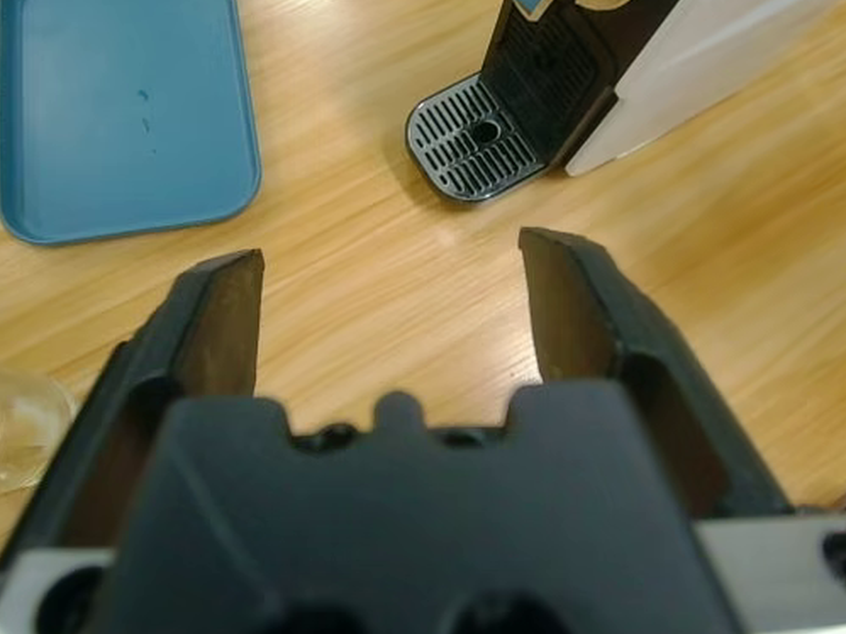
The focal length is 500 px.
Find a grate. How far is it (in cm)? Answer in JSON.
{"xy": [472, 150], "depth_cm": 33.8}
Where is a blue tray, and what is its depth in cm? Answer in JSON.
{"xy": [126, 133], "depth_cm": 34.8}
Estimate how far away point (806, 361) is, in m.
0.33
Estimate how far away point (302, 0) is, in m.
0.38
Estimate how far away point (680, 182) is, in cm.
36.1
